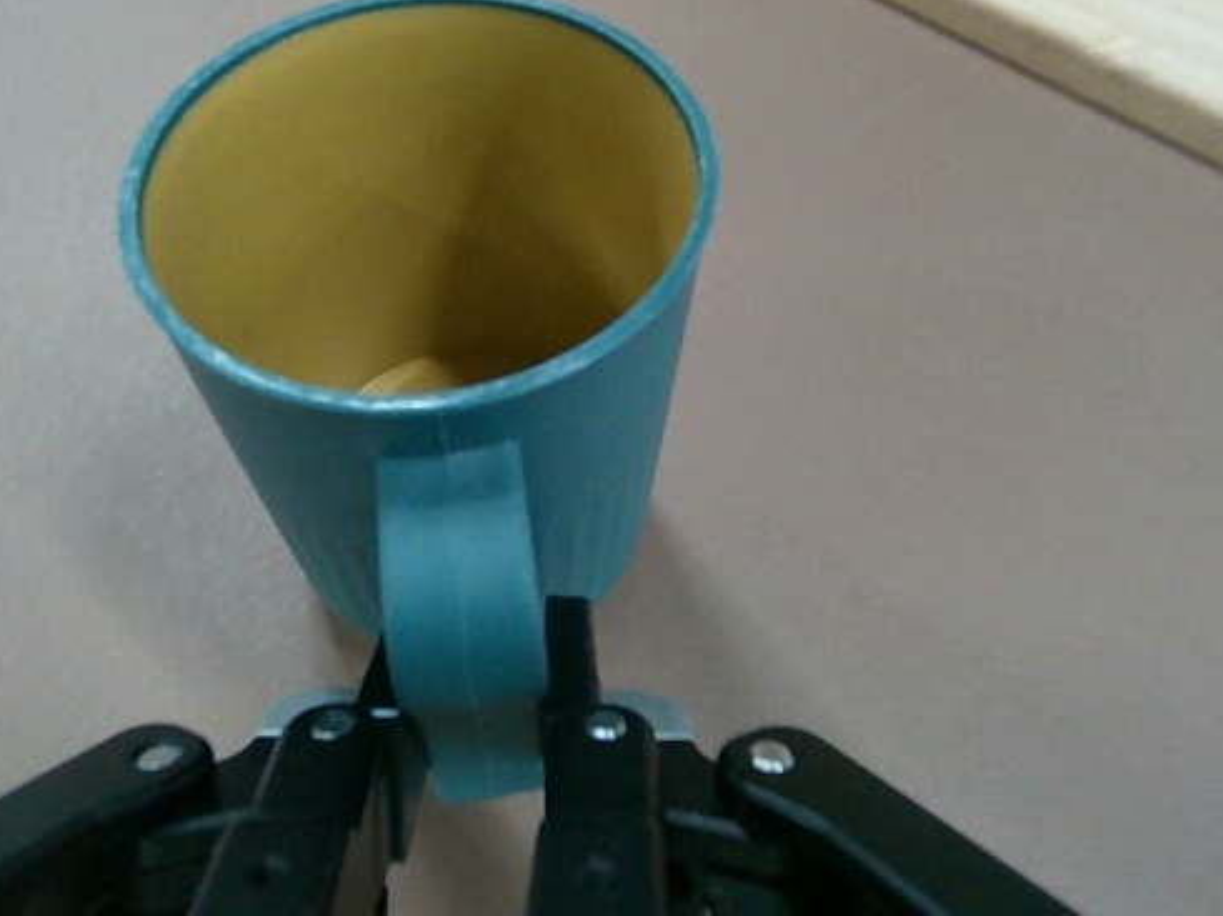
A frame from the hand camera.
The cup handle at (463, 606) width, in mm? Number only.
19
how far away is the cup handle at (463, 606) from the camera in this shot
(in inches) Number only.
4.4
